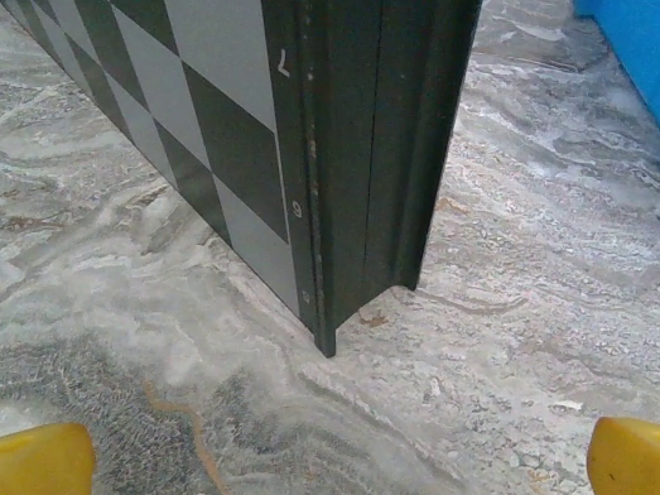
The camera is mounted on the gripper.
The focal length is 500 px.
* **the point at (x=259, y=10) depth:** 8.5 centimeters
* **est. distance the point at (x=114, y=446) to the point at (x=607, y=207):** 20.2 centimeters
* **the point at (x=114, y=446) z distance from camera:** 14.6 centimeters
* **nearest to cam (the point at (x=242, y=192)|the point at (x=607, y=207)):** The point at (x=242, y=192)
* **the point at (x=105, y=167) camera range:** 22.1 centimeters
